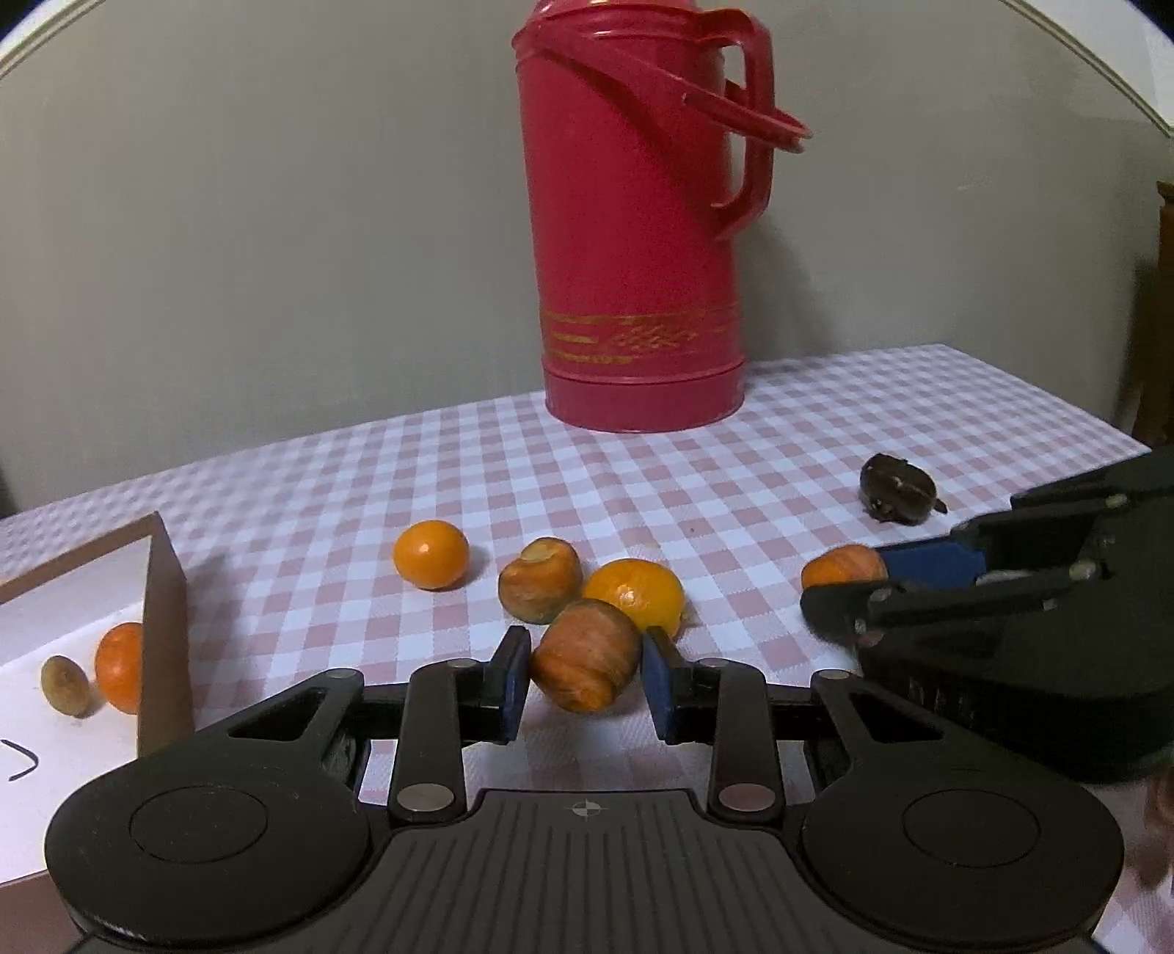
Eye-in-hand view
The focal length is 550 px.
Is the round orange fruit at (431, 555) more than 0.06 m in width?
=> No.
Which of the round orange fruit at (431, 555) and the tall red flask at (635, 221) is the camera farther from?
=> the tall red flask
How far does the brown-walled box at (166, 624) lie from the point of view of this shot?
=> 18.0 cm, roughly.
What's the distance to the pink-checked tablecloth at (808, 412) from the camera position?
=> Around 37.9 cm.
